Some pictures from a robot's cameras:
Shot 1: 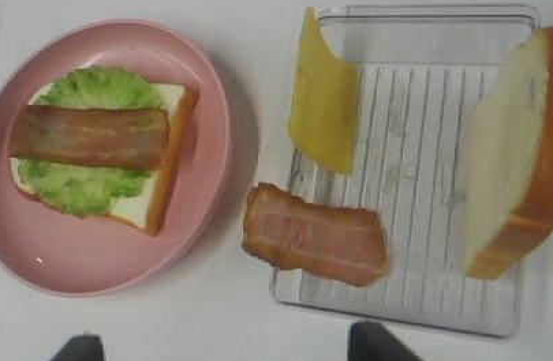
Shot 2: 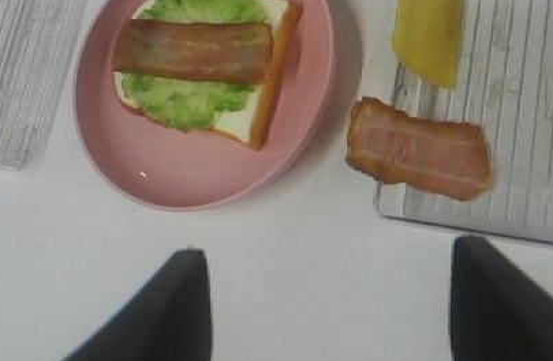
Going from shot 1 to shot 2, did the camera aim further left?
yes
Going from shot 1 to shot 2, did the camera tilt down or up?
down
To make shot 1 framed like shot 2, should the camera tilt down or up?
down
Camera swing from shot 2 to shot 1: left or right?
right
